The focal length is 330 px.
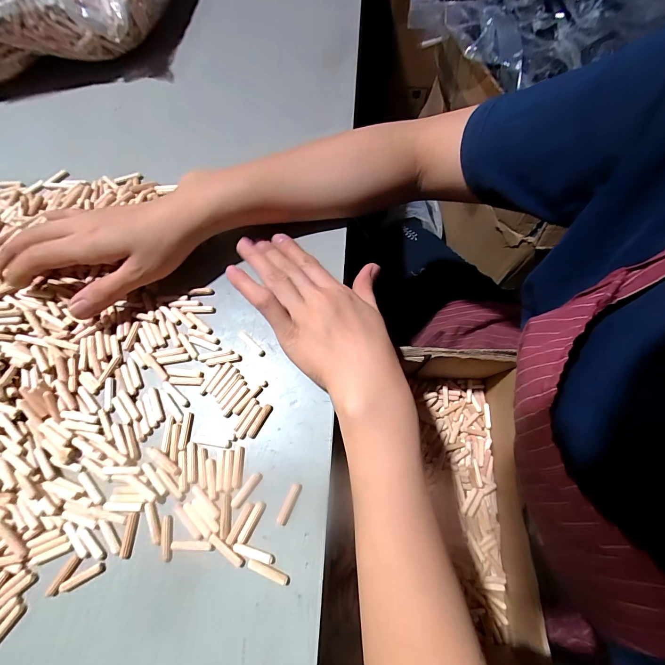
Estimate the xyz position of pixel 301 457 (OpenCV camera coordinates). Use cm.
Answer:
(-2.4, 9.8, 25.8)

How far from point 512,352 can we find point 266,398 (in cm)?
23.8

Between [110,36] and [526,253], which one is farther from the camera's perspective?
[526,253]

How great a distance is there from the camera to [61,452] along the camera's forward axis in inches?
10.18

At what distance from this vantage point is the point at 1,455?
0.832ft

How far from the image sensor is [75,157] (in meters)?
0.53

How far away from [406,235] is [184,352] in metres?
0.46

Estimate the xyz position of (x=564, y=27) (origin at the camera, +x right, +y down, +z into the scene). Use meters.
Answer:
(0.320, -0.422, 0.454)

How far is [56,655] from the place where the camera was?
0.720ft

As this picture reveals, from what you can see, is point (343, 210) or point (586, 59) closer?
point (343, 210)

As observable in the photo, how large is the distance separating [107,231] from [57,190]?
0.18 m

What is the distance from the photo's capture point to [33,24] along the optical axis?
1.287 feet

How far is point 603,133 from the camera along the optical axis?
216 mm

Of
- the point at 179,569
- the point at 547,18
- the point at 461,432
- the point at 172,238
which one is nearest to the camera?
the point at 179,569

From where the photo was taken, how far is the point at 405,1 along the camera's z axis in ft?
2.04

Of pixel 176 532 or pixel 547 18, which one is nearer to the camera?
pixel 176 532

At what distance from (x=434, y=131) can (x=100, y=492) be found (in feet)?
1.38

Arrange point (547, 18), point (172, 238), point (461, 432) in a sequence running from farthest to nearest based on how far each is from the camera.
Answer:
point (547, 18), point (461, 432), point (172, 238)

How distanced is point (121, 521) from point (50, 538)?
52 mm

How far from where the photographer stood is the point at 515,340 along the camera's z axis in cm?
45.1

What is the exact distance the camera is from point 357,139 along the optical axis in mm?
313

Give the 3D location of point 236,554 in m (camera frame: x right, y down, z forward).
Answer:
(-0.068, 0.157, 0.232)

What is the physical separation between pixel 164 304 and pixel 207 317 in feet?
0.14
